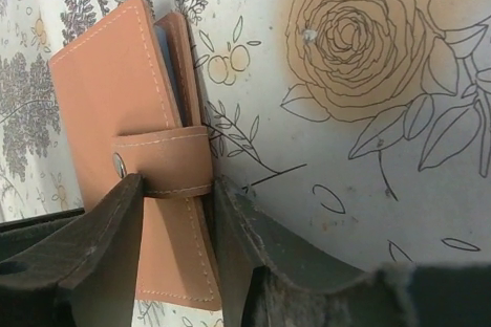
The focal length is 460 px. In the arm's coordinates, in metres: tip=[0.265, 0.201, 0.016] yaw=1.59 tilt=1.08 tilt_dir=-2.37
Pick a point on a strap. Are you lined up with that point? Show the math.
Strap: pixel (165, 155)
Where the gripper would land if lowered straight down: (178, 187)
Offset right in the picture ≈ 0.000 m
Offset up in the picture ≈ 0.012 m
Picture right, in the arm's axes = (cos(yaw), sin(yaw)) = (cos(1.59), sin(1.59)) = (-0.019, 1.000)
Picture up, in the arm's axes = (-sin(yaw), cos(yaw)) = (-1.000, -0.019)
Move = offset right × picture right + offset up × picture up = 0.000 × (-0.019, 1.000) + 0.012 × (-1.000, -0.019) = (-0.012, 0.000) m
Goal = tip + move = (0.265, 0.201) + (-0.012, 0.000) = (0.253, 0.201) m
Length of the move = √((-0.012)² + 0.000²) = 0.012 m
Lined up (within 0.02 m)? 0.012 < 0.02, so yes
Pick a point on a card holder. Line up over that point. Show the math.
Card holder: pixel (131, 134)
Where the gripper would land if lowered straight down: (178, 187)
Offset right in the picture ≈ -0.023 m
Offset up in the picture ≈ 0.015 m
Picture right, in the arm's axes = (cos(yaw), sin(yaw)) = (cos(1.59), sin(1.59)) = (-0.019, 1.000)
Picture up, in the arm's axes = (-sin(yaw), cos(yaw)) = (-1.000, -0.019)
Move = offset right × picture right + offset up × picture up = -0.023 × (-0.019, 1.000) + 0.015 × (-1.000, -0.019) = (-0.015, -0.023) m
Goal = tip + move = (0.265, 0.201) + (-0.015, -0.023) = (0.250, 0.178) m
Length of the move = √((-0.015)² + (-0.023)²) = 0.027 m
Lined up before the move (within 0.02 m)? 0.027 ≥ 0.02, so no
